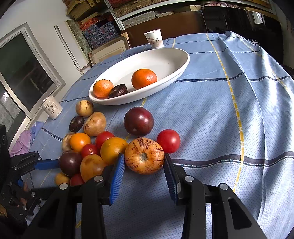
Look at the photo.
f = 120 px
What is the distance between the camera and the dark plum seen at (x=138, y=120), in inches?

5.8 in

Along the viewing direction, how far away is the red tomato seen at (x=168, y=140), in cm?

12.6 cm

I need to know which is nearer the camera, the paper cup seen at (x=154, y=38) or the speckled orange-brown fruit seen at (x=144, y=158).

The speckled orange-brown fruit

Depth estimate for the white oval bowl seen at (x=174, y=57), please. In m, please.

0.281 m

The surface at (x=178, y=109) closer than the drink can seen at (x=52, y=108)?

Yes

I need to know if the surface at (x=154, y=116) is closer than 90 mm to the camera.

No

